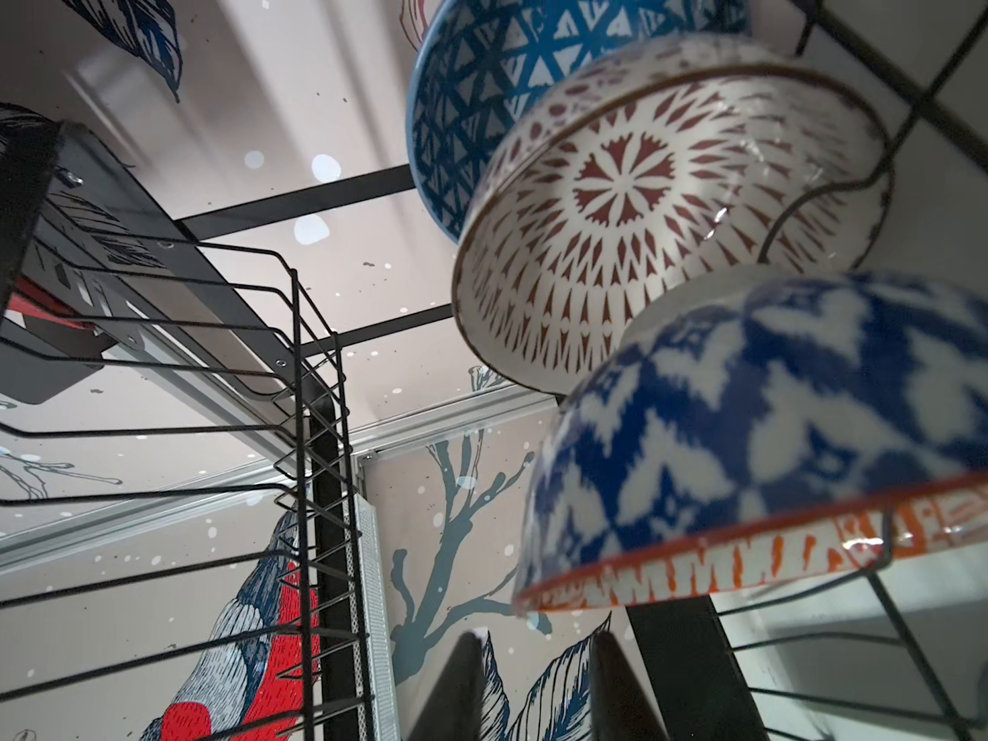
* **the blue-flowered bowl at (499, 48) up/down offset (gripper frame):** 11.7 cm up
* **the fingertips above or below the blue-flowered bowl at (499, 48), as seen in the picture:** below
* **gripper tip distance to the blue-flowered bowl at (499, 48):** 16.5 cm
